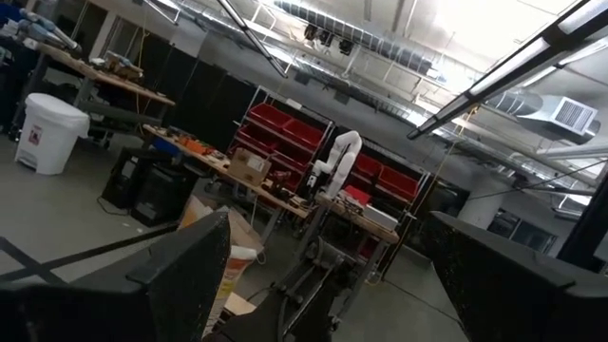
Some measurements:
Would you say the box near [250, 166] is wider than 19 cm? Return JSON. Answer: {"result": true}
